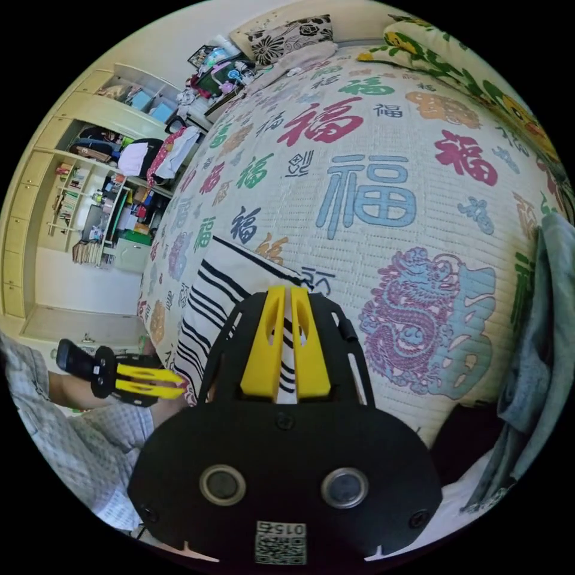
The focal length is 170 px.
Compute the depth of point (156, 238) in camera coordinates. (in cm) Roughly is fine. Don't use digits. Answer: Sixty-eight centimetres
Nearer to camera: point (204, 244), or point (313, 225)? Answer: Point (313, 225)
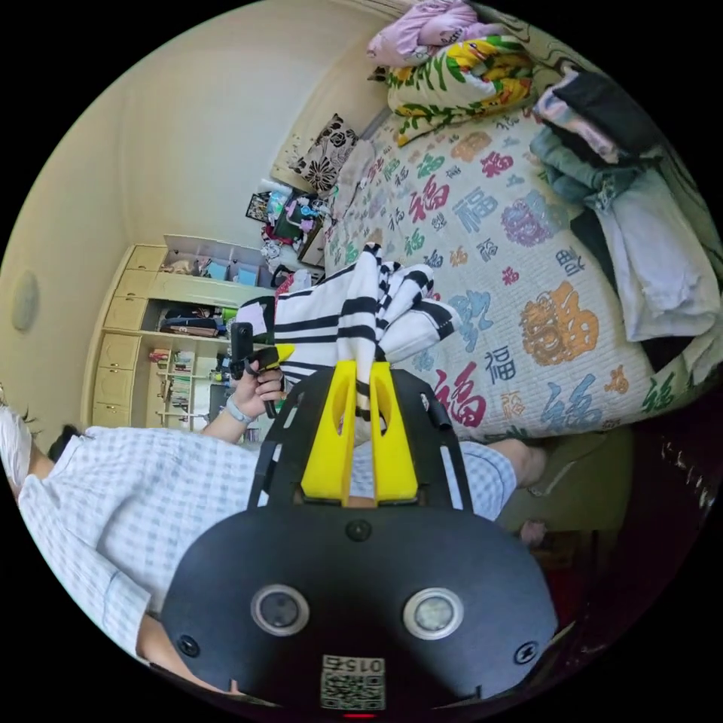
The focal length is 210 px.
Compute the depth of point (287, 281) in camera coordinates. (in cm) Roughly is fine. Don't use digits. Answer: One hundred seventy-four centimetres
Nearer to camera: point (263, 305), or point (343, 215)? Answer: Point (343, 215)
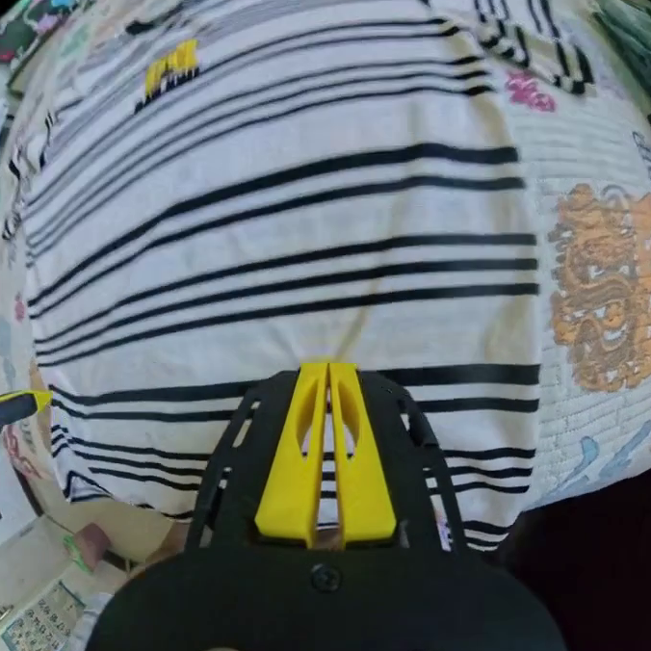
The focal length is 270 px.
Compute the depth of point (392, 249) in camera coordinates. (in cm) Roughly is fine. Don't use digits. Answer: Fifteen centimetres
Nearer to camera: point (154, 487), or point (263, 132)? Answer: Point (263, 132)
